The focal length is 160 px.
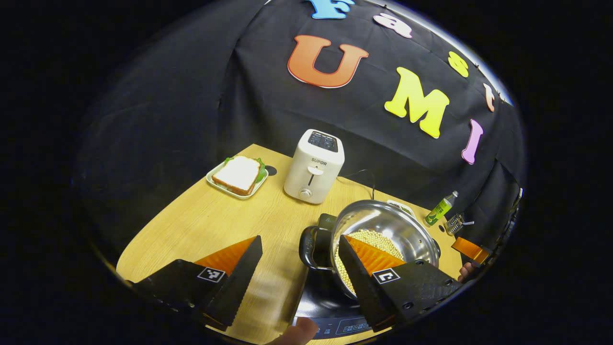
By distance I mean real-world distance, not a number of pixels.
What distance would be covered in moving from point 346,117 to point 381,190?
0.459m

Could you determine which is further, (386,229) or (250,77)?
(250,77)

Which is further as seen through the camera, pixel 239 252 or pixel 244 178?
pixel 244 178

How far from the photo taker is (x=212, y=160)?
0.652 m

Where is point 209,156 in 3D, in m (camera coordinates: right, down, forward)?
(-0.455, -0.097, 0.623)

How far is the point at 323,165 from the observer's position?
333 mm

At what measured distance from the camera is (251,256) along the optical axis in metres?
0.110

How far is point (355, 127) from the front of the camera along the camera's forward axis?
584 mm

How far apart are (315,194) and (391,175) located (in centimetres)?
51.1

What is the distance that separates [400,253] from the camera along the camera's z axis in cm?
25.3

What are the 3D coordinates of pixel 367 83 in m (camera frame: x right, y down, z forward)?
(0.250, -0.415, 0.474)

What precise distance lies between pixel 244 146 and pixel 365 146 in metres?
0.547

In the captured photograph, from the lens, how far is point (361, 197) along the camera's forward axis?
1.680ft

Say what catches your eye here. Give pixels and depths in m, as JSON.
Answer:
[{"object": "white toaster", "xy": [313, 166], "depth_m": 0.337}, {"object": "white-bread sandwich", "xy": [237, 173], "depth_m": 0.349}]

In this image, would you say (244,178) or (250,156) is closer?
(244,178)

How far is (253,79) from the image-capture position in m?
0.483

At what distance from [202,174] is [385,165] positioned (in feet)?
2.922

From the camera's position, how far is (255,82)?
0.492 meters
